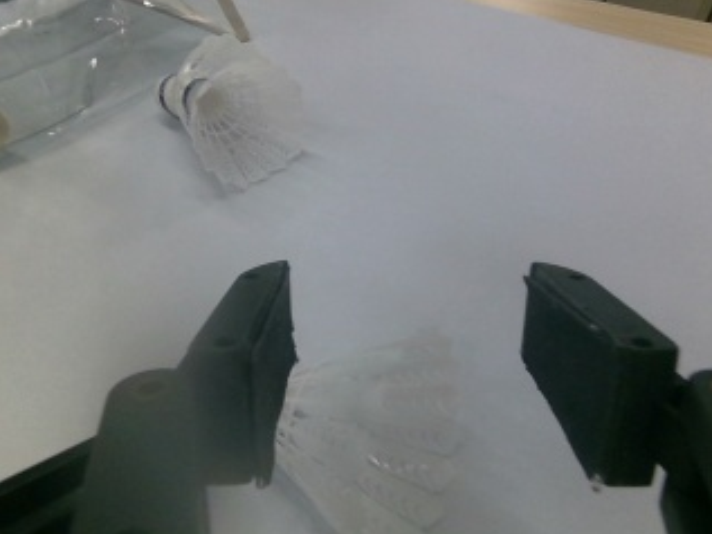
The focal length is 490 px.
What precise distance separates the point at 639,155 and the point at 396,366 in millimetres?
176

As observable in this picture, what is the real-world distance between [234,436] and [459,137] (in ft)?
0.772

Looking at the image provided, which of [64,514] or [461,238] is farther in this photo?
[461,238]

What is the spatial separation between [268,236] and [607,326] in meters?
0.182

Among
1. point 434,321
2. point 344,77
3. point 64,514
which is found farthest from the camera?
point 344,77

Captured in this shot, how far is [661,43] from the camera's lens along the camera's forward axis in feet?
1.185

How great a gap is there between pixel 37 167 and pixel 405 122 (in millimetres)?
219

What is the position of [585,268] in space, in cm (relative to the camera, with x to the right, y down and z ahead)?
(9.8, 0.0, 20.6)

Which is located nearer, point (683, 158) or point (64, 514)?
point (64, 514)

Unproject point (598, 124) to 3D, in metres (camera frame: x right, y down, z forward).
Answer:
(0.136, -0.080, 0.270)

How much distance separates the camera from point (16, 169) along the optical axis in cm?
29.0

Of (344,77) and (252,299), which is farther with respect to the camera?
(344,77)

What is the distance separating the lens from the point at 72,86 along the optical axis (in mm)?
351

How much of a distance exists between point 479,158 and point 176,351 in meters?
0.178

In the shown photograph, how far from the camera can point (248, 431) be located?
0.073 metres

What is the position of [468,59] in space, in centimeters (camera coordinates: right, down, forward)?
(7.7, -14.1, 32.9)

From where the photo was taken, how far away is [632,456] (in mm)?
73

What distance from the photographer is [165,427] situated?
61 mm

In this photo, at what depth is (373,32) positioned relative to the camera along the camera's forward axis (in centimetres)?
36.8

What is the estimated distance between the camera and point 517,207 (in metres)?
0.233

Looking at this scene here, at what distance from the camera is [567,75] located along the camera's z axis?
30.6cm

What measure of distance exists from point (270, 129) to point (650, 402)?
23.8cm

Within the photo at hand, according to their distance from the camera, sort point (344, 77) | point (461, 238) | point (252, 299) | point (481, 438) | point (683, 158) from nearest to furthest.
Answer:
point (252, 299) → point (481, 438) → point (461, 238) → point (683, 158) → point (344, 77)
